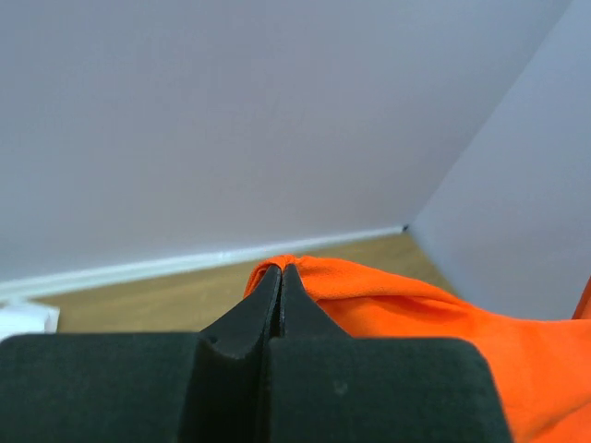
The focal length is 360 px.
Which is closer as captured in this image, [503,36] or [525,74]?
[503,36]

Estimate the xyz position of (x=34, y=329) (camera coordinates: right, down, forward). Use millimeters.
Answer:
(-352, 139, 477)

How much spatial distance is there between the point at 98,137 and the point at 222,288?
0.344 metres

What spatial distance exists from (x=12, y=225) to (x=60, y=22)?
0.289 metres

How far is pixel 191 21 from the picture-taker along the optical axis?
412 millimetres

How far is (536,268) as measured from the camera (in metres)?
0.763

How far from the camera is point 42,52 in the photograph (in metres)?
0.368

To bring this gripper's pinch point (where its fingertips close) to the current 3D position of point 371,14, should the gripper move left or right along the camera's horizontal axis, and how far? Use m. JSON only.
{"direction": "right", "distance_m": 0.111}

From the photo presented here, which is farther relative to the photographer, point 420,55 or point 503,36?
point 503,36

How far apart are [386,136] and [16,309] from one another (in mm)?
671

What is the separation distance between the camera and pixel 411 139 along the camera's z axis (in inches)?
29.66

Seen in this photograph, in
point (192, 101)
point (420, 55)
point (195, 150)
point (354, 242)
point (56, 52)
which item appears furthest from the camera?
point (354, 242)

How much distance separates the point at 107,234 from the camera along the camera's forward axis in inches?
22.74

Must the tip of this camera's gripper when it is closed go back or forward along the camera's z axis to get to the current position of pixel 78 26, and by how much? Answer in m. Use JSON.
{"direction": "forward", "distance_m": 0.218}

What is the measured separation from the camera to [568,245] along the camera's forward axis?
70.9 centimetres

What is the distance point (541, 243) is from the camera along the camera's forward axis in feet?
2.459

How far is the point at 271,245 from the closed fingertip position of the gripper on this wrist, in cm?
65.4

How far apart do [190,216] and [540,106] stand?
72.1cm

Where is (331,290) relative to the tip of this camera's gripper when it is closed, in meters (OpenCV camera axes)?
(0.022, 0.010, 0.015)

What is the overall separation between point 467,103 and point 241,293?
603 mm

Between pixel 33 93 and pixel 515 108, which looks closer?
pixel 33 93

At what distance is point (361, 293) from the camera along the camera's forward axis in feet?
0.568

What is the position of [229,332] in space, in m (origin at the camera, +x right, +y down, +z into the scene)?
(-0.015, 0.023, 0.079)

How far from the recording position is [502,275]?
32.51 inches

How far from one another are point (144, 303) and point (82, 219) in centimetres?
17.3

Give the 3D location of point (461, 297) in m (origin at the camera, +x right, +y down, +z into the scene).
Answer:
(0.419, 0.184, 0.923)

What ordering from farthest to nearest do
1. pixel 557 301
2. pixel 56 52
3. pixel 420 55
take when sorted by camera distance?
pixel 557 301 > pixel 420 55 > pixel 56 52
